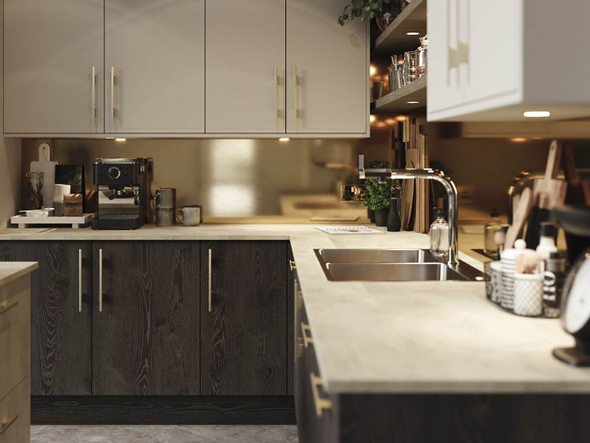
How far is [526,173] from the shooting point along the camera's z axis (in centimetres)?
199

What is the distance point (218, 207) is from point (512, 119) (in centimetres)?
227

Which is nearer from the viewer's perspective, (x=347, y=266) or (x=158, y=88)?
(x=347, y=266)

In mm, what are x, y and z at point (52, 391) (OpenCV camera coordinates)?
(-1212, 847, 3135)

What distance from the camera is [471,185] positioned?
2423 millimetres

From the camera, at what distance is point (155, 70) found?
131 inches

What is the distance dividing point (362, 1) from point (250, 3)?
588 millimetres

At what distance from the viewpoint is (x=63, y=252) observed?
3105mm

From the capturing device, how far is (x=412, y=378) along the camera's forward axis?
0.99 m

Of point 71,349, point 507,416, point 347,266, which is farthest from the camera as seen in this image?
point 71,349

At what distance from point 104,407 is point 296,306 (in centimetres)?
134

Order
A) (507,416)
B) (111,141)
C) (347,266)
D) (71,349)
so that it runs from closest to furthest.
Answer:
(507,416) < (347,266) < (71,349) < (111,141)

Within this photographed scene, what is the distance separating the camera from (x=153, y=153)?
12.2ft

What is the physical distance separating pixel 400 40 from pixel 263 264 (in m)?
1.32

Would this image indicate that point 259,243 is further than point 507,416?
Yes

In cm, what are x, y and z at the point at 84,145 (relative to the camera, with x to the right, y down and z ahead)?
(-123, -44, 369)

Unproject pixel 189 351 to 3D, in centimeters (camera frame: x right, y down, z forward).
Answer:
(-52, 65, 315)

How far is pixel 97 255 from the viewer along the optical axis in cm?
313

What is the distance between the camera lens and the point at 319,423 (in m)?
1.48

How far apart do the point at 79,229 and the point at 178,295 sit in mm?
677

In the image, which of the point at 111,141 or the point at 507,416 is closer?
the point at 507,416

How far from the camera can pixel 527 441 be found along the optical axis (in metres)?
1.07

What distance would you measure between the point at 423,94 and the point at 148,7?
1566 mm
